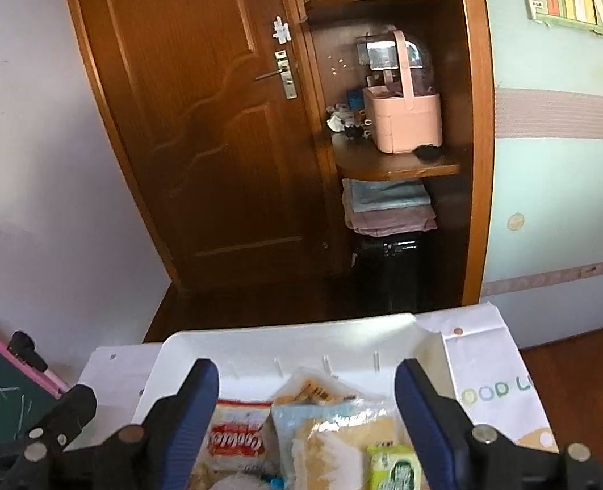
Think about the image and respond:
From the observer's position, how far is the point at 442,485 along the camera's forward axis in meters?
0.061

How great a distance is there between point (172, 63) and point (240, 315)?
43.96 inches

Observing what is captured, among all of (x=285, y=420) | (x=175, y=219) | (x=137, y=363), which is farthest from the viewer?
(x=175, y=219)

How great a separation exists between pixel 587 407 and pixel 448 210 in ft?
2.824

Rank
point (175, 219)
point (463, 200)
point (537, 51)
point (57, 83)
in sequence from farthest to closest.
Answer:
point (175, 219) → point (57, 83) → point (463, 200) → point (537, 51)

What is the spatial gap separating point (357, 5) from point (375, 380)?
812 mm

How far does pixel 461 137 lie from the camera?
27.89 inches

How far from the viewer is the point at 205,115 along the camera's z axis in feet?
4.241

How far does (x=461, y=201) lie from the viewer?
0.798 meters

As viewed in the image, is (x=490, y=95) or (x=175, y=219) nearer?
(x=490, y=95)

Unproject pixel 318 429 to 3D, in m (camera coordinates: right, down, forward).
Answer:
(0.015, 0.162, 0.276)

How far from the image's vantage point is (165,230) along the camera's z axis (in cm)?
159.3

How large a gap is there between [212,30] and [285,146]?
1.837ft

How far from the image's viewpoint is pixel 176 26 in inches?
42.76

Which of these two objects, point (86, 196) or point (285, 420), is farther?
point (86, 196)

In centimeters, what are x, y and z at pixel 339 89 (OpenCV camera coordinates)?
(14.1, -58.4, 120.8)

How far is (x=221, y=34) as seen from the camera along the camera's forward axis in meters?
1.111

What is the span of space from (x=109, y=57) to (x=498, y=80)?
54.97 inches

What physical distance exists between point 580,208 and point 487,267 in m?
0.334

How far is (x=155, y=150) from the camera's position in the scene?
4.507 feet

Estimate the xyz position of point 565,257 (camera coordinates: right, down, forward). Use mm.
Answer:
(785, 19, 817)

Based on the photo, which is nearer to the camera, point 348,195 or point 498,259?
point 498,259

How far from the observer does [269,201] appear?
58.50 inches
